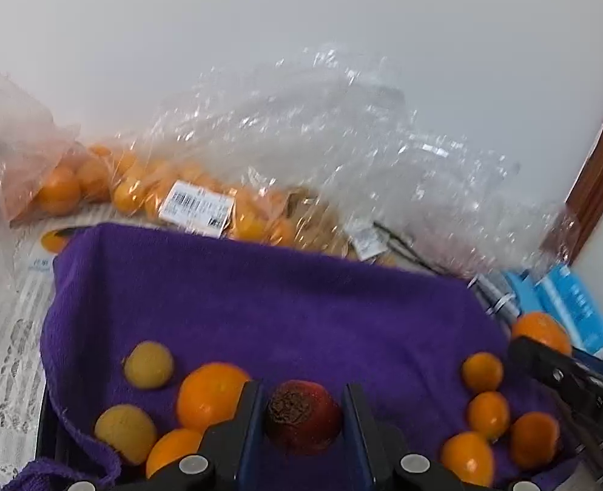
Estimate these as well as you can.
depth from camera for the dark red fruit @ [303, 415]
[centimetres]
10.4
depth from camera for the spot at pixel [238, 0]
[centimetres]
31.0
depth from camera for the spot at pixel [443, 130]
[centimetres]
45.0
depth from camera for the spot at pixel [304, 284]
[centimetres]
27.9
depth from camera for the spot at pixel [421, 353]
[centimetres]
27.2
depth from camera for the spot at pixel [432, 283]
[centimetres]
32.1
